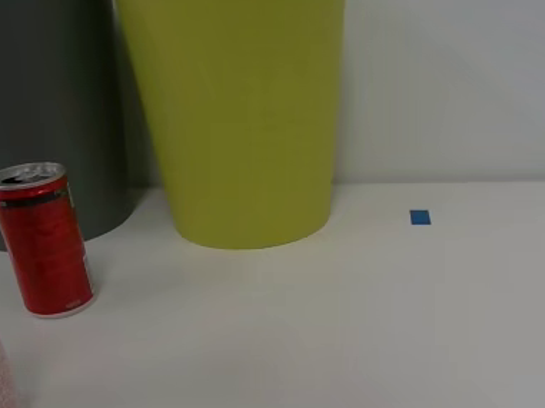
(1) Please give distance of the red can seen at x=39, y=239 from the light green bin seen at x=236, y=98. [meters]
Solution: About 0.181 m
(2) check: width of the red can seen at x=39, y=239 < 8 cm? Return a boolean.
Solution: True
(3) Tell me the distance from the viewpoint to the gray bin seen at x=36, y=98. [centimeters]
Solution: About 45.6 cm
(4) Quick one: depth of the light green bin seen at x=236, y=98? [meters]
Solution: About 0.438 m
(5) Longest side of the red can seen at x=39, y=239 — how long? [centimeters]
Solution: About 11.1 cm
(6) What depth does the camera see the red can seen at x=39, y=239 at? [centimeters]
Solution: About 39.0 cm
